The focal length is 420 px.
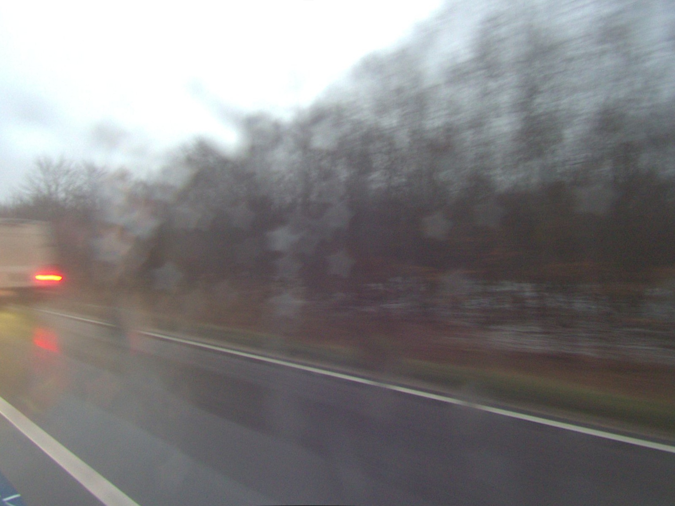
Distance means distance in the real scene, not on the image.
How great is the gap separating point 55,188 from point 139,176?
9.37 metres

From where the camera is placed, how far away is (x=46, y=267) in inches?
390

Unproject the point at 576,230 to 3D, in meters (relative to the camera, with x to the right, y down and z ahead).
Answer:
(5.98, -0.57, 10.98)

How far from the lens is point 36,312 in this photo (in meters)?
9.53

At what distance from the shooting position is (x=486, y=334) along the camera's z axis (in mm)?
16717

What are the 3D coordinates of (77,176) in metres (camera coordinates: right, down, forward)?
(-25.30, -7.25, 39.40)

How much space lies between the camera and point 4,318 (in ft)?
30.0

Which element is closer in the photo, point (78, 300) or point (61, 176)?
point (78, 300)

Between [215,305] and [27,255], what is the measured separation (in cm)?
820

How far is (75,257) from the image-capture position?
10276 millimetres

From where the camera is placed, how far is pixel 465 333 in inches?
666

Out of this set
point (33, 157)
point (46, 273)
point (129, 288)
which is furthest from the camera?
point (33, 157)

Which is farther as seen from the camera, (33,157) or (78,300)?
(33,157)

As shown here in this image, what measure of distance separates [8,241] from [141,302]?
519 inches

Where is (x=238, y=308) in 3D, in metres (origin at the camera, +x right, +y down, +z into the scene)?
(-3.81, 2.07, 15.96)

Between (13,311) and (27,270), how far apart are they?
981 millimetres

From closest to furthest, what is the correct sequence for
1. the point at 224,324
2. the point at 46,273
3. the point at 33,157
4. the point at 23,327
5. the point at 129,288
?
the point at 23,327
the point at 46,273
the point at 224,324
the point at 129,288
the point at 33,157

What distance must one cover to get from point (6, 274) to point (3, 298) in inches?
23.8

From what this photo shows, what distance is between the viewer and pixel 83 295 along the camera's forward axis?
34.0ft

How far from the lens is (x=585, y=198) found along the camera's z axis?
1033 cm

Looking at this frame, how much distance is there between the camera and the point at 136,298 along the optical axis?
22162 millimetres

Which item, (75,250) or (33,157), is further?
(33,157)

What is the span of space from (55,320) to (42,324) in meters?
0.90
